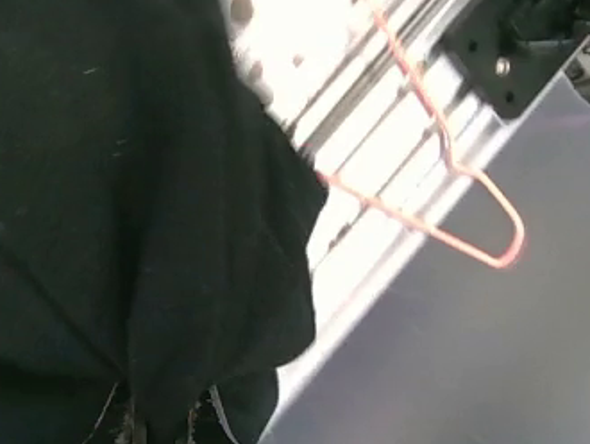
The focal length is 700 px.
The photo places the point at <311, 45> at a depth of 38.2 centimeters.
The z-distance from the camera to the point at <512, 409> is 49.0 centimeters.
A straight line from the point at <512, 409> to the point at <413, 251> would be 14.7 centimeters long.
